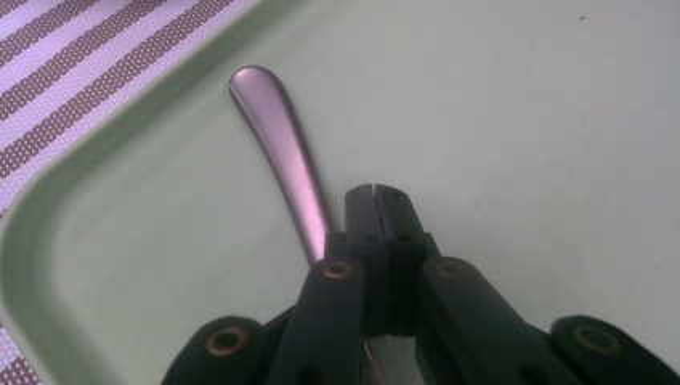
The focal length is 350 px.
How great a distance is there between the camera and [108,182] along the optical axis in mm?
117

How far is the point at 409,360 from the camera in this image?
0.09m

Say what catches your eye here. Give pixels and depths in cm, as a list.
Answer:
- green tray (520, 121): 12.3 cm
- metal utensil handle (276, 130): 12.0 cm

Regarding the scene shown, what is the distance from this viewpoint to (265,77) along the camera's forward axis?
0.416ft

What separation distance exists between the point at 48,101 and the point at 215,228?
88 millimetres

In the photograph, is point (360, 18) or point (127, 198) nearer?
point (127, 198)

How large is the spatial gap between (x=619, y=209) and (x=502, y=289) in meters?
0.05

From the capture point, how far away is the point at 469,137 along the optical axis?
121 mm

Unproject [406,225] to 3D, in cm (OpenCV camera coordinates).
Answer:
(1.6, 0.8, 8.1)

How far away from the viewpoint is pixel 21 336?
0.310ft

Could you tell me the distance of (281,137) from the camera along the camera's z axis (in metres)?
0.12

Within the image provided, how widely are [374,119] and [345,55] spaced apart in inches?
1.15

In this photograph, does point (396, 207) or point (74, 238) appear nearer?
point (396, 207)

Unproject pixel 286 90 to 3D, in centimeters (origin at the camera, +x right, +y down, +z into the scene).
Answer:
(-1.9, -3.7, 12.7)

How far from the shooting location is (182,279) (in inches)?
4.23

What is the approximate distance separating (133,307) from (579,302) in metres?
0.14

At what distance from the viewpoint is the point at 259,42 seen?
133 mm

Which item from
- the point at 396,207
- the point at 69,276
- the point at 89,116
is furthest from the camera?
the point at 89,116
